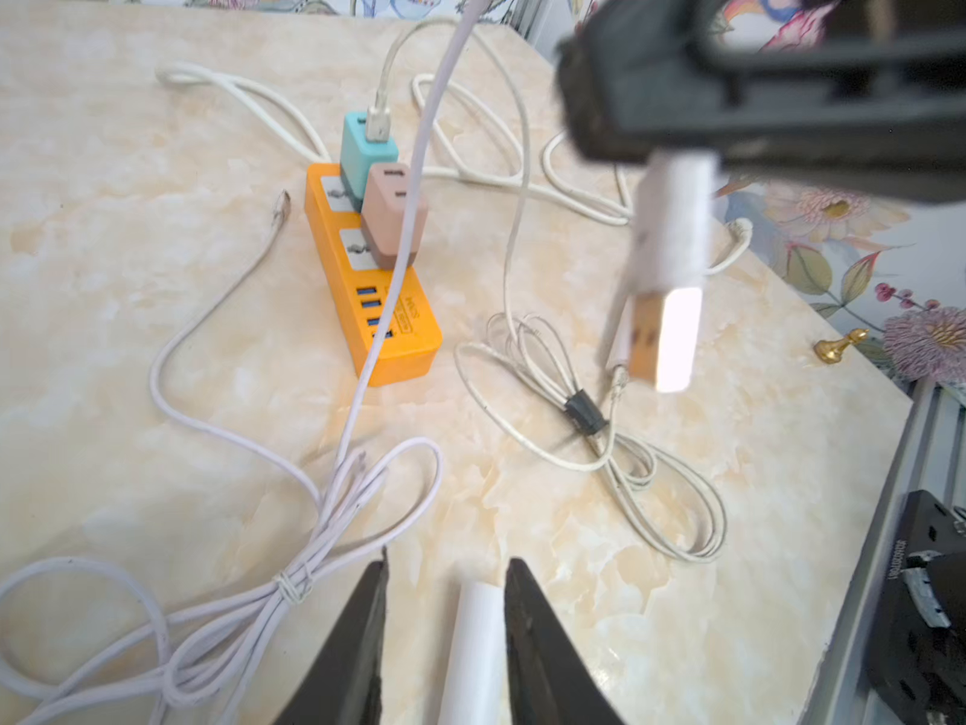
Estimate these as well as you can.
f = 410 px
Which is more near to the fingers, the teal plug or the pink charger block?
pink charger block
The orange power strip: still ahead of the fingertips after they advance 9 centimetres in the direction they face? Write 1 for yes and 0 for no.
1
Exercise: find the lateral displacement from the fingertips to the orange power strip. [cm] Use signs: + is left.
5.4
